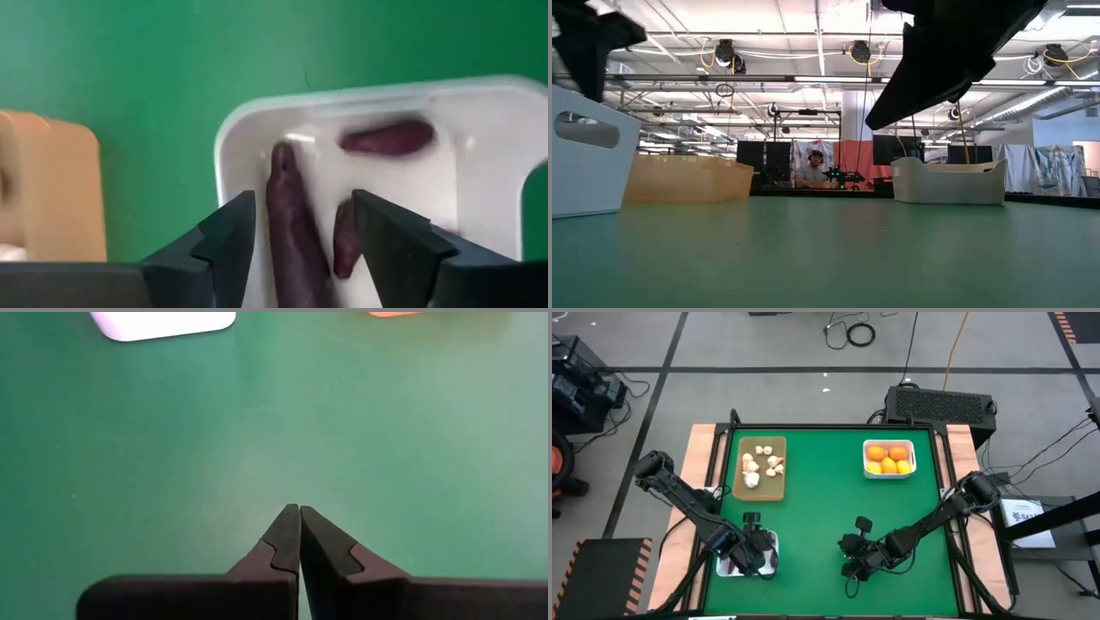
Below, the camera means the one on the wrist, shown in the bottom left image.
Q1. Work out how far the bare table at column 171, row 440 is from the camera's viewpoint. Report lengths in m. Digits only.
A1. 0.207

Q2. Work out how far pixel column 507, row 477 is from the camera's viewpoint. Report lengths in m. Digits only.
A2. 0.225

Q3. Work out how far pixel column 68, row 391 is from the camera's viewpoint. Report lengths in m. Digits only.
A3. 0.217

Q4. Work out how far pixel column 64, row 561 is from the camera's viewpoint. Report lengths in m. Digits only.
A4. 0.162

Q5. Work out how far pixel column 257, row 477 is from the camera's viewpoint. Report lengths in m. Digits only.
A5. 0.201

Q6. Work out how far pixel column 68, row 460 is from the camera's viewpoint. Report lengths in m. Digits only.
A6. 0.191

